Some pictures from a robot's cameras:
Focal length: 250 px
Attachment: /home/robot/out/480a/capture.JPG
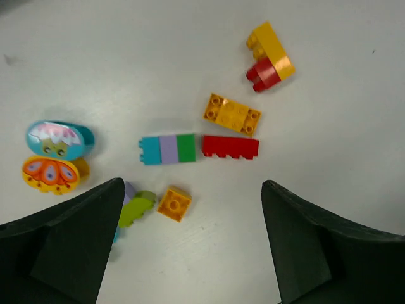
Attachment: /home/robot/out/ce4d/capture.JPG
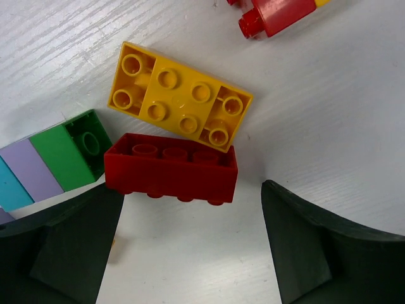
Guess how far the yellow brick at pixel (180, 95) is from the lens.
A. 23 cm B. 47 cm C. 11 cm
C
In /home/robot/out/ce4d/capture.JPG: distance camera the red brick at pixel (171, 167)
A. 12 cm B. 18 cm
A
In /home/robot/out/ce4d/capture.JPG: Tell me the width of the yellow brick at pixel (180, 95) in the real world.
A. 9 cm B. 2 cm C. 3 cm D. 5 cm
C
